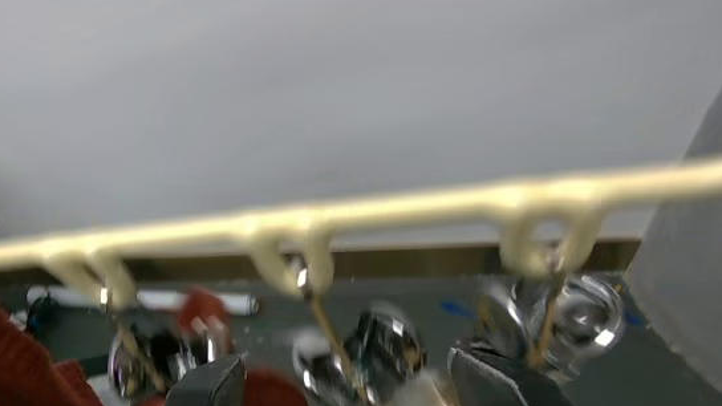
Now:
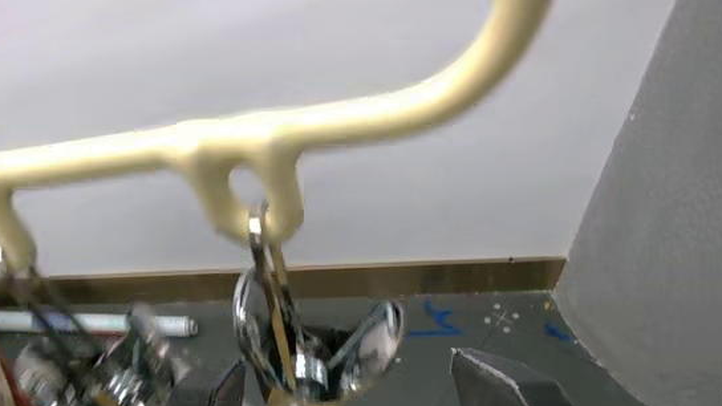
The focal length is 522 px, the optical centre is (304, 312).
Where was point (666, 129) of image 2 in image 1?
out of view
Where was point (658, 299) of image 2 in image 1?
out of view
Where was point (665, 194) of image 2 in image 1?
out of view
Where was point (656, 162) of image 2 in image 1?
out of view
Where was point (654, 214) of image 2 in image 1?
out of view
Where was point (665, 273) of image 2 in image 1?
out of view
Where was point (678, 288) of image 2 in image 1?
out of view
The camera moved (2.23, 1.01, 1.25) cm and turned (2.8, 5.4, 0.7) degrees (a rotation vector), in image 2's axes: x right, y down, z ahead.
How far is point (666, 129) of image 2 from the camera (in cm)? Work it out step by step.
Same point in image 1: out of view, so can't triangulate
Depth ≈ 73.1 cm
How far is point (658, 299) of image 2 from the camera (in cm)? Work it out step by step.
Same point in image 1: out of view, so can't triangulate
Depth ≈ 80.4 cm
